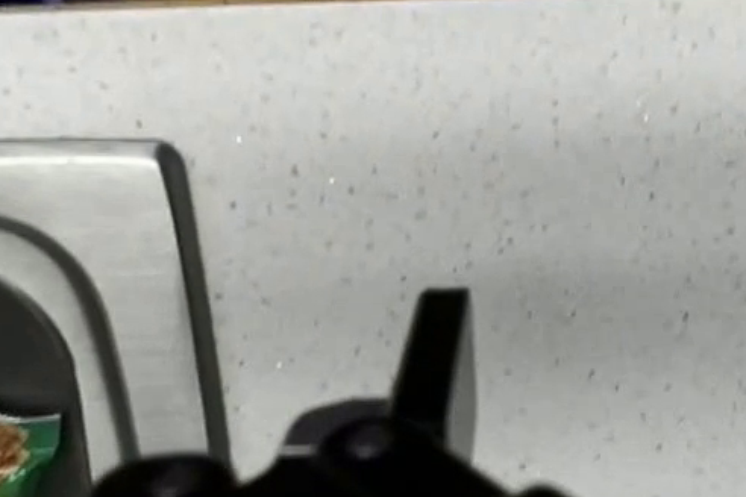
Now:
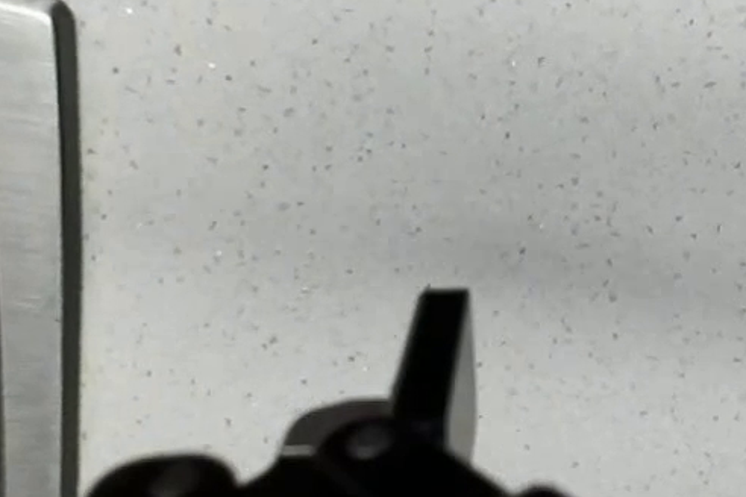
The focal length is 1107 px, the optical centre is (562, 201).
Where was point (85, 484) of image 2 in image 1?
out of view
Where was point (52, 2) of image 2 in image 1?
[156, 146]
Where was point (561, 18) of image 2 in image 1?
[690, 61]
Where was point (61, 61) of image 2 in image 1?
[175, 206]
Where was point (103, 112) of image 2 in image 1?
[226, 252]
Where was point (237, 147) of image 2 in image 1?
[371, 262]
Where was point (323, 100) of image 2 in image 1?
[454, 195]
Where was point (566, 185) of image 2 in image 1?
[722, 236]
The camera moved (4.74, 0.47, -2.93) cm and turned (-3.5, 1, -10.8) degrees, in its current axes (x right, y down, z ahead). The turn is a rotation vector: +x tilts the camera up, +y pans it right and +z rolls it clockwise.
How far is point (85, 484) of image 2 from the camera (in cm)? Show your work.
Match in image 1: out of view, so can't triangulate
Estimated depth ≈ 45.3 cm
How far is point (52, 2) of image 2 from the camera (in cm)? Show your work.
Match in image 1: (156, 146)
Lens distortion: small
Without the rotation = (156, 146) rotated by (3.5, -1, 10.8) degrees = (155, 0)
Shift in x = 155 - 52 = 103 px
Pixels from centre = 155 - 562 = -407 px
Depth = (focal length × move right - pixels from centre × move ahead) / shift = (1107 × 4.74 - (-407) × (-2.93)) / 103 = (5247.18 - 1192.51) / 103 = 4054.67 / 103 = 39.4 cm
